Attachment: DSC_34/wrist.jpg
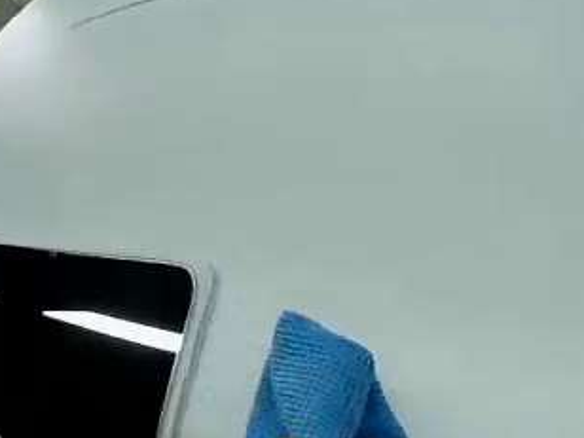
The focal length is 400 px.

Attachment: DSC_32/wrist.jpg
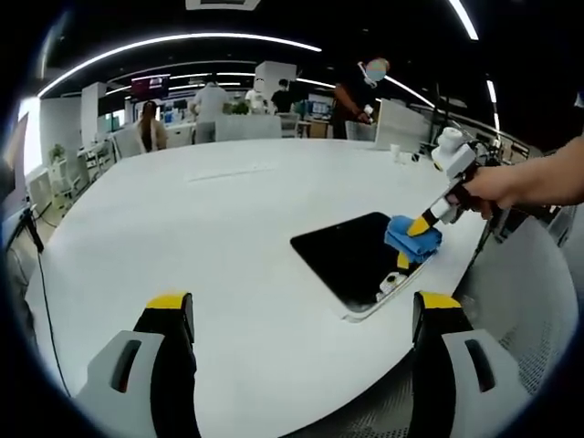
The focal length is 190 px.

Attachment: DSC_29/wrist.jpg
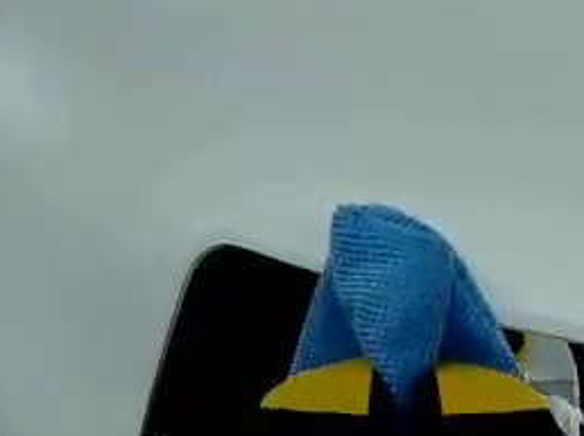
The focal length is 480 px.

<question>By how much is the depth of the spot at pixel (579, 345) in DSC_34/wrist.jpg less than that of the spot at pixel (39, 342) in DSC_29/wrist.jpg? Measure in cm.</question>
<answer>8.8</answer>
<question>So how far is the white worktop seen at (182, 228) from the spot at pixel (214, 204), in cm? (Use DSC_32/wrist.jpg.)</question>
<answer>10.7</answer>
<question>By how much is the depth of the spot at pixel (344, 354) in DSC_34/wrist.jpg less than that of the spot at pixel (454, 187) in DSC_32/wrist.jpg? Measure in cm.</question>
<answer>12.0</answer>
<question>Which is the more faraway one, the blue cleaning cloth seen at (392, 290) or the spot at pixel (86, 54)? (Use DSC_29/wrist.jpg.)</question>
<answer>spot at pixel (86, 54)</answer>
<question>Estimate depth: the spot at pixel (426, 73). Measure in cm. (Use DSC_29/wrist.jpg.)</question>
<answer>16.7</answer>
